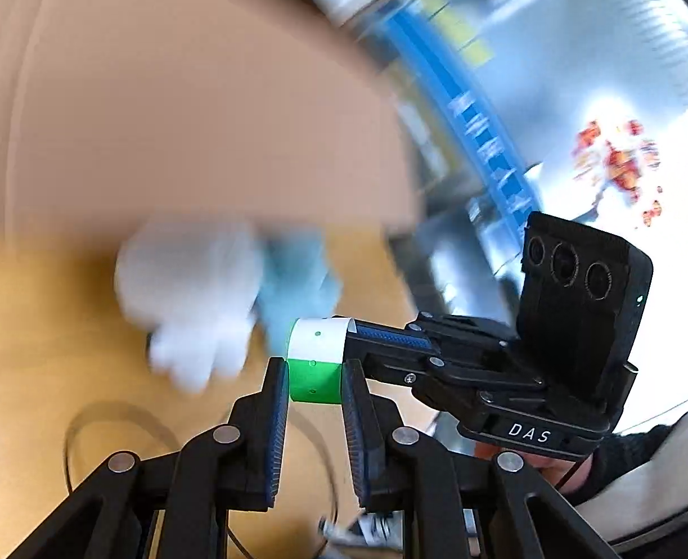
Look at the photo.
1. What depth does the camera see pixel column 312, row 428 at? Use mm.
505 mm
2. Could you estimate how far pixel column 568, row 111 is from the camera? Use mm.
757 mm
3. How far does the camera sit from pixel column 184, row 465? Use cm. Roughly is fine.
6 cm
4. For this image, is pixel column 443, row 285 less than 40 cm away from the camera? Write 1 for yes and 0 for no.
0
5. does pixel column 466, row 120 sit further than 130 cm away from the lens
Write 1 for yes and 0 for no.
0
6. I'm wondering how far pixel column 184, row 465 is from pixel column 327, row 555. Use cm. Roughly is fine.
51 cm
